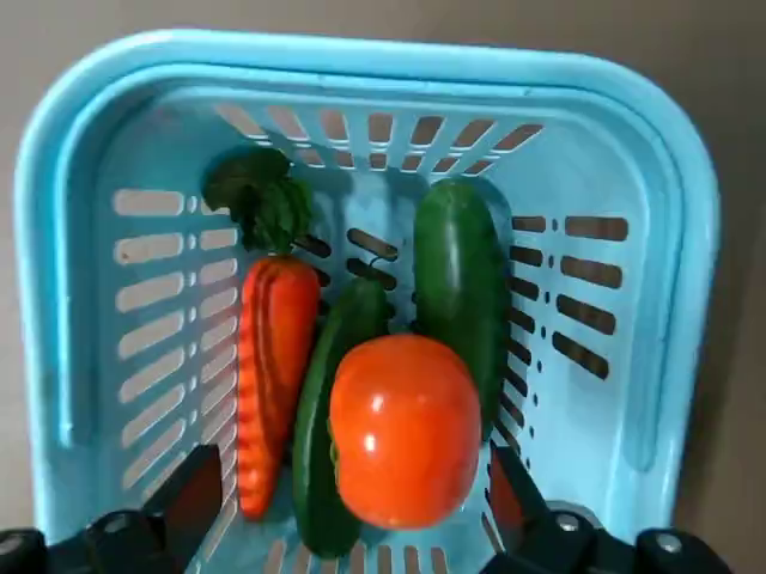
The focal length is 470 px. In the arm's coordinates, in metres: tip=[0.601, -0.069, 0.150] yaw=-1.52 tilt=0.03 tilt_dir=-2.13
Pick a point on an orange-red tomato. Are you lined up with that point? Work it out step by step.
Orange-red tomato: pixel (407, 432)
Going straight down, the gripper lands at: (362, 406)
Gap right in the image ≈ 0.019 m
Gap up in the image ≈ -0.009 m
Image right, in the arm's axes = (cos(yaw), sin(yaw)) = (cos(-1.52), sin(-1.52)) = (0.051, -0.999)
Image up, in the arm's axes = (-sin(yaw), cos(yaw)) = (0.999, 0.051)
Move = gap right × image right + gap up × image up = 0.019 × (0.051, -0.999) + (-0.009) × (0.999, 0.051) = (-0.008, -0.019) m
New position = tip + move = (0.601, -0.069) + (-0.008, -0.019) = (0.593, -0.088) m
Length of the move = √((-0.008)² + (-0.019)²) = 0.021 m
Lined up (within 0.02 m)? 0.021 ≥ 0.02, so no
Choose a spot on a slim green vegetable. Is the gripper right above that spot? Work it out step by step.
Slim green vegetable: pixel (321, 459)
Going straight down, the gripper lands at: (362, 406)
Gap right in the image ≈ -0.025 m
Gap up in the image ≈ -0.054 m
Image right, in the arm's axes = (cos(yaw), sin(yaw)) = (cos(-1.52), sin(-1.52)) = (0.051, -0.999)
Image up, in the arm's axes = (-sin(yaw), cos(yaw)) = (0.999, 0.051)
Move = gap right × image right + gap up × image up = -0.025 × (0.051, -0.999) + (-0.054) × (0.999, 0.051) = (-0.055, 0.022) m
New position = tip + move = (0.601, -0.069) + (-0.055, 0.022) = (0.546, -0.047) m
Length of the move = √((-0.055)² + 0.022²) = 0.059 m
Lined up (within 0.02 m)? 0.059 ≥ 0.02, so no
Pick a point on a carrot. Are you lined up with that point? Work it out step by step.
Carrot: pixel (273, 372)
Going straight down, the gripper lands at: (362, 406)
Gap right in the image ≈ -0.050 m
Gap up in the image ≈ -0.003 m
Image right, in the arm's axes = (cos(yaw), sin(yaw)) = (cos(-1.52), sin(-1.52)) = (0.051, -0.999)
Image up, in the arm's axes = (-sin(yaw), cos(yaw)) = (0.999, 0.051)
Move = gap right × image right + gap up × image up = -0.050 × (0.051, -0.999) + (-0.003) × (0.999, 0.051) = (-0.006, 0.050) m
New position = tip + move = (0.601, -0.069) + (-0.006, 0.050) = (0.595, -0.019) m
Length of the move = √((-0.006)² + 0.050²) = 0.050 m
Lined up (within 0.02 m)? 0.050 ≥ 0.02, so no
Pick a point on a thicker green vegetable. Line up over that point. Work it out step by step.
Thicker green vegetable: pixel (457, 269)
Going straight down, the gripper lands at: (362, 406)
Gap right in the image ≈ 0.050 m
Gap up in the image ≈ 0.052 m
Image right, in the arm's axes = (cos(yaw), sin(yaw)) = (cos(-1.52), sin(-1.52)) = (0.051, -0.999)
Image up, in the arm's axes = (-sin(yaw), cos(yaw)) = (0.999, 0.051)
Move = gap right × image right + gap up × image up = 0.050 × (0.051, -0.999) + 0.052 × (0.999, 0.051) = (0.054, -0.047) m
New position = tip + move = (0.601, -0.069) + (0.054, -0.047) = (0.655, -0.116) m
Length of the move = √(0.054² + (-0.047)²) = 0.072 m
Lined up to begin with (within 0.02 m)? 0.072 ≥ 0.02, so no
